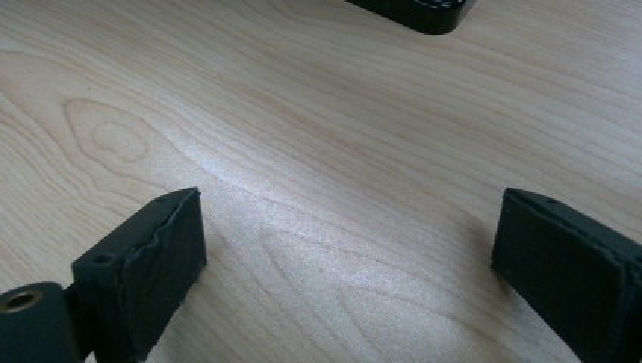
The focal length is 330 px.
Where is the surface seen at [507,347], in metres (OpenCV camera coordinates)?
(0.050, 0.044, 0.087)

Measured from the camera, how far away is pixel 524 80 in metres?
0.131

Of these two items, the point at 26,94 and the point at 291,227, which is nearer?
the point at 291,227

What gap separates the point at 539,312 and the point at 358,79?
0.098 m

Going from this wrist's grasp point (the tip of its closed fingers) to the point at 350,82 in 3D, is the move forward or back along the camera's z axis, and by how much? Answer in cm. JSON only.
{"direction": "forward", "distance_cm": 1.9}

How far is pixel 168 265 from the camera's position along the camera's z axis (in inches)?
2.62

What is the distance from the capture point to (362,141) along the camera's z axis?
118 millimetres

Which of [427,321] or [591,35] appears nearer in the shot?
[427,321]

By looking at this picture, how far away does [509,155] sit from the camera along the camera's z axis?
0.377 feet

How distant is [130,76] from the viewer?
0.134 m

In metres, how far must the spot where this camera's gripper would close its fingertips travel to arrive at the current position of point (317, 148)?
0.021

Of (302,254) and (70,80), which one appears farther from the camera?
(70,80)

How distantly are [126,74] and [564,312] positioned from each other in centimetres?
16.2

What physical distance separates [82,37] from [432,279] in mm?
174

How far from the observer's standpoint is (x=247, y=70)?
135mm

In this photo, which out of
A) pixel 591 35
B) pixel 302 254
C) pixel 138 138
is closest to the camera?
pixel 302 254

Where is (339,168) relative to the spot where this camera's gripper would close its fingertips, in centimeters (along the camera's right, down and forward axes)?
(-0.2, -1.1, 0.0)

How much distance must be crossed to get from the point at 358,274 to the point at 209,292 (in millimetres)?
43

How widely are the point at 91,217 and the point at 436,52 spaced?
14.4 centimetres

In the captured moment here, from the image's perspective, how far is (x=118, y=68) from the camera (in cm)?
13.6

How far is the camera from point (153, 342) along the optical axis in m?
0.062

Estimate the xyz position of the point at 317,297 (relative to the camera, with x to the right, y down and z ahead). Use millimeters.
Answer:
(-1, 33, 93)

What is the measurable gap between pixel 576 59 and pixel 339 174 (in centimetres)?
11.5

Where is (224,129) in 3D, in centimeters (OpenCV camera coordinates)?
(-3.5, -1.9, 12.1)

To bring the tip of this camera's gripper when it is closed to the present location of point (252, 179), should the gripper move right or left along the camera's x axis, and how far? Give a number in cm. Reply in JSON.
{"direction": "left", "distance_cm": 3.2}

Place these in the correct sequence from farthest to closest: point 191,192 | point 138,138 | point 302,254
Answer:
1. point 138,138
2. point 302,254
3. point 191,192

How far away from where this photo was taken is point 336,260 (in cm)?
9.8
